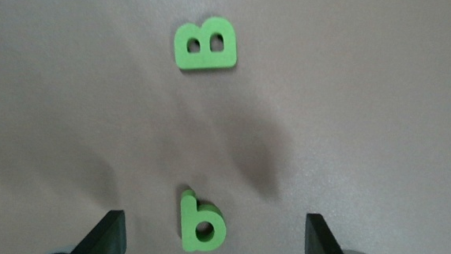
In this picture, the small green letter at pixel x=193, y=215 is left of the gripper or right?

From what I can see, left.

